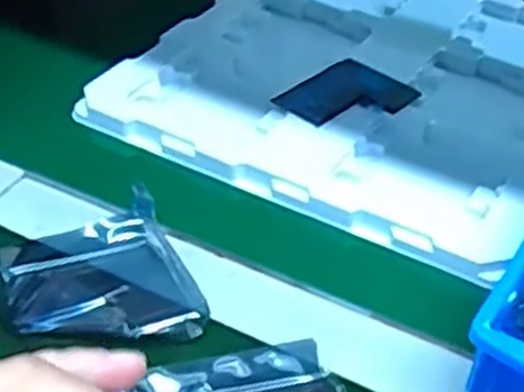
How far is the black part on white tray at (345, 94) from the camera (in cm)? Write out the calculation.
Endpoints: (277, 108), (411, 86)
Real size: about 8.7 cm
Apparent size = sqrt((411 - 277)^2 + (108 - 86)^2) = 136 px
Focal length: about 860 px
Depth = focal length * real size / apparent size = 860 * 8.7 / 136 = 55.0 cm
